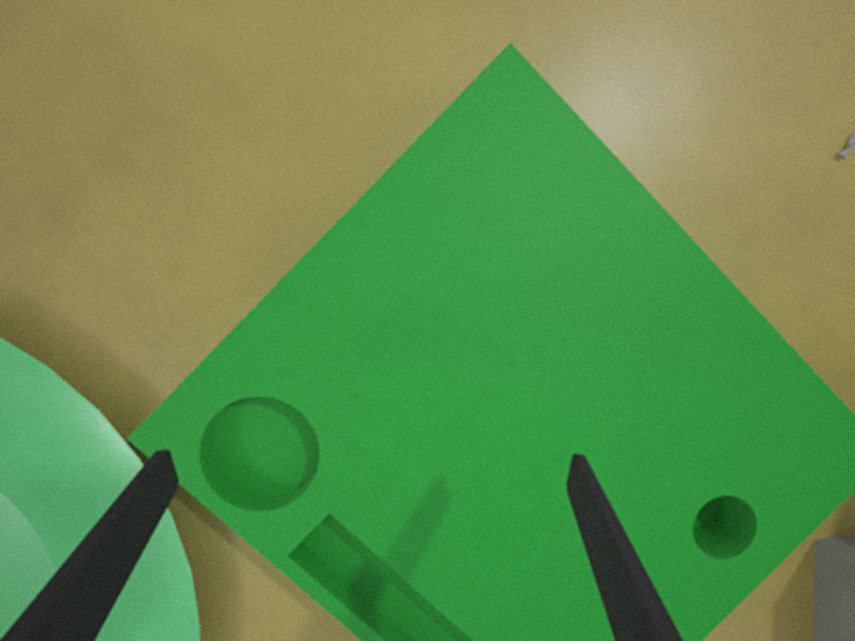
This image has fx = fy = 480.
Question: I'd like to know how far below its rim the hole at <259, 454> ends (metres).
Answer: 0.012

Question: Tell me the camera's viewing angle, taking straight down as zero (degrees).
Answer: 6

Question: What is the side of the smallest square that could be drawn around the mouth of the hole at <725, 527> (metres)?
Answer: 0.025

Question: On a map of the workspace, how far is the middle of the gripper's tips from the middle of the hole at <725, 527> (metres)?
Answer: 0.134

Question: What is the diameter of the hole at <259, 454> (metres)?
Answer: 0.041

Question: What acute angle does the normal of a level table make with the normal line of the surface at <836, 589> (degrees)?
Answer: 90

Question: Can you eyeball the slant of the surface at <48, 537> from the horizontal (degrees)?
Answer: 17

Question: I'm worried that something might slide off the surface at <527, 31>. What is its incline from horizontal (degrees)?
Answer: 0

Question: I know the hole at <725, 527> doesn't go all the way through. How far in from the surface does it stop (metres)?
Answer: 0.021

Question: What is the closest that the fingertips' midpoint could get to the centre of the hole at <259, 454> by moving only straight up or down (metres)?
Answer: 0.044

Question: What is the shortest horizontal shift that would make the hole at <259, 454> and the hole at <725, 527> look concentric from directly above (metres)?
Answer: 0.171

